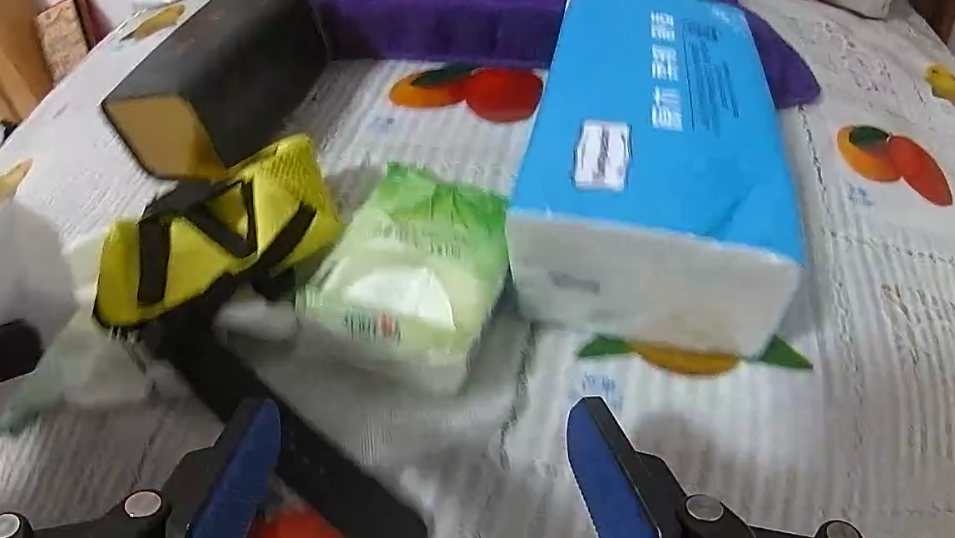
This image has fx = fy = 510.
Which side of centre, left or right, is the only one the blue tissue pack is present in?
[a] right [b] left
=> [a] right
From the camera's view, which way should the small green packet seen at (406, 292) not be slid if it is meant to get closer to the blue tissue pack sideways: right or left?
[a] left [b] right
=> [a] left
